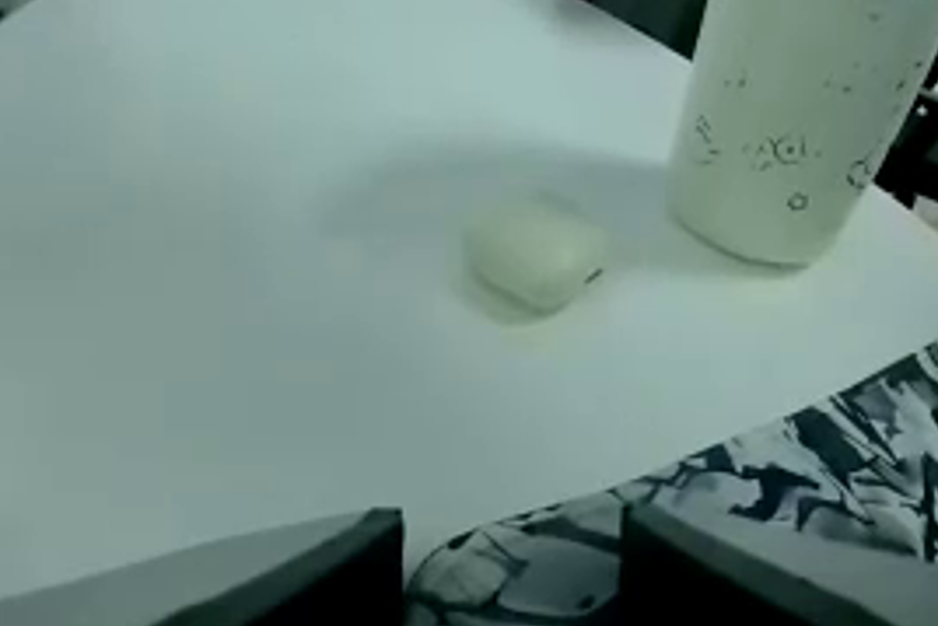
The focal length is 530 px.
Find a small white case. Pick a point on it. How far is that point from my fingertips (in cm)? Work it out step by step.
Where the fingertips would meet: at (545, 502), depth ~ 11.0 cm
Small white case: at (533, 250), depth ~ 16.5 cm
Forward = object depth - fingertip depth = 16.5 - 11.0 = 5.5 cm
Right of the fingertips ~ 0.0 cm
Down from the fingertips ~ -5.6 cm
Distance = sqrt(forward**2 + right**2 + down**2) = sqrt(5.5**2 + 0.0**2 + (-5.6)**2) = 7.8 cm
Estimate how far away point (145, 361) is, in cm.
13.0
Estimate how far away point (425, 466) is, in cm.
12.1
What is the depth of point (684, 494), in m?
0.121
